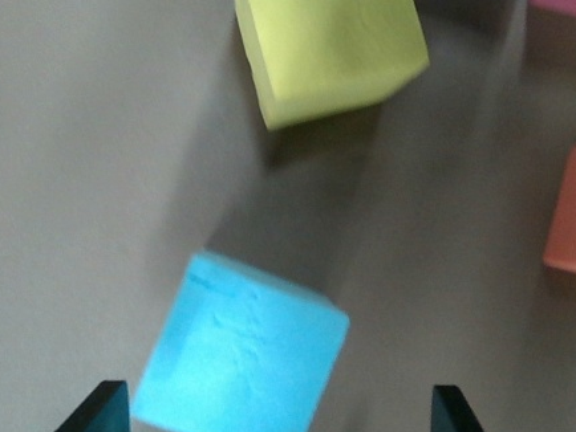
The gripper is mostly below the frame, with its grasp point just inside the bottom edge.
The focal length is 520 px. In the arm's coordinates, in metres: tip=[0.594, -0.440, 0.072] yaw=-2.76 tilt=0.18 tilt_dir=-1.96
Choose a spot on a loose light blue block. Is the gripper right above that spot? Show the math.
Loose light blue block: at (242, 361)
Going straight down, the gripper lands at: (277, 393)
Gap right in the picture ≈ -0.012 m
Gap up in the picture ≈ 0.012 m
Picture right, in the arm's axes = (cos(yaw), sin(yaw)) = (cos(-2.76), sin(-2.76)) = (-0.928, -0.372)
Picture up, in the arm's axes = (-sin(yaw), cos(yaw)) = (0.372, -0.928)
Move = gap right · picture right + gap up · picture up = -0.012 · (-0.928, -0.372) + 0.012 · (0.372, -0.928) = (0.016, -0.007) m
New position = tip + move = (0.594, -0.440) + (0.016, -0.007) = (0.610, -0.447) m
Distance to move = √(0.016² + (-0.007)²) = 0.017 m
Lined up (within 0.02 m)? 0.017 < 0.02, so yes
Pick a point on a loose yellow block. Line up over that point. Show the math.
Loose yellow block: at (327, 15)
Going straight down, the gripper lands at: (277, 393)
Gap right in the picture ≈ 0.019 m
Gap up in the picture ≈ 0.136 m
Picture right, in the arm's axes = (cos(yaw), sin(yaw)) = (cos(-2.76), sin(-2.76)) = (-0.928, -0.372)
Picture up, in the arm's axes = (-sin(yaw), cos(yaw)) = (0.372, -0.928)
Move = gap right · picture right + gap up · picture up = 0.019 · (-0.928, -0.372) + 0.136 · (0.372, -0.928) = (0.033, -0.133) m
New position = tip + move = (0.594, -0.440) + (0.033, -0.133) = (0.627, -0.573) m
Distance to move = √(0.033² + (-0.133)²) = 0.137 m
Lined up to begin with (within 0.02 m)? 0.137 ≥ 0.02, so no
